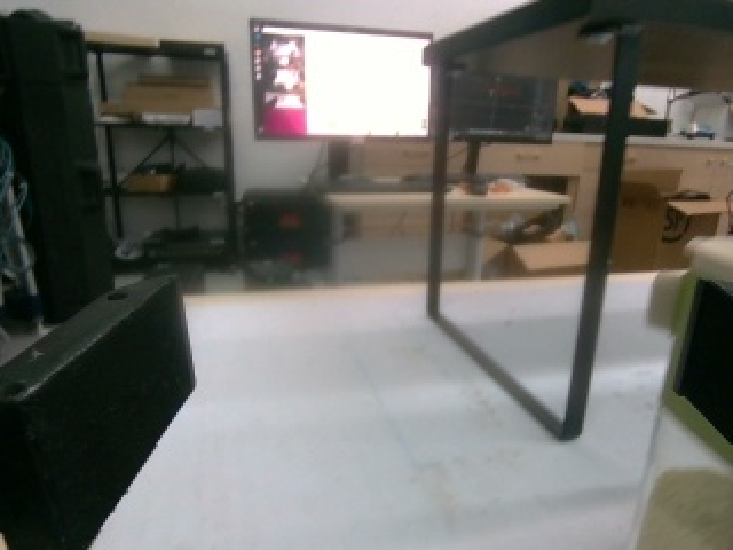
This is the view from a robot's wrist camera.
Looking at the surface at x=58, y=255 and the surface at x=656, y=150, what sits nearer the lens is the surface at x=58, y=255.
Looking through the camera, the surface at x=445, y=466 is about 0.24 m away.
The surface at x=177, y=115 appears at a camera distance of 2.71 m.
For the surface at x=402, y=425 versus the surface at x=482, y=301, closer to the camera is the surface at x=402, y=425.
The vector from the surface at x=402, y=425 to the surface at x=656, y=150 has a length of 3.12 m.
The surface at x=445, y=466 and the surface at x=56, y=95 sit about 2.23 m from each other.
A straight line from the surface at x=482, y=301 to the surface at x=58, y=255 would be 2.06 m long.
